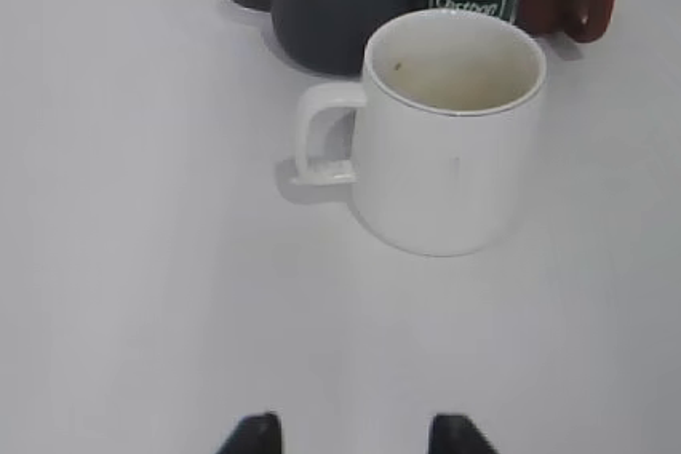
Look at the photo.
The white cup at pixel <450, 128> width? Use cm. Digits only. 10.5
Compute the depth of the white cup at pixel <450, 128> in camera coordinates. Use cm. Digits only. 33.0
